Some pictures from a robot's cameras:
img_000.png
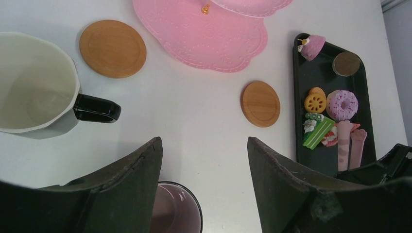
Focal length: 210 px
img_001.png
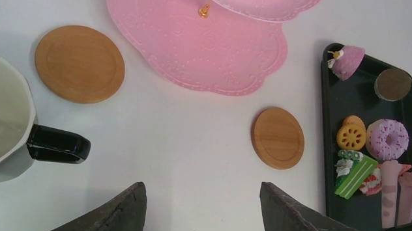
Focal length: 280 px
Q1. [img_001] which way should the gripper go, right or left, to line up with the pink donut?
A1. Right.

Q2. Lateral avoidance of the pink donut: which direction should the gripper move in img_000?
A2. Left.

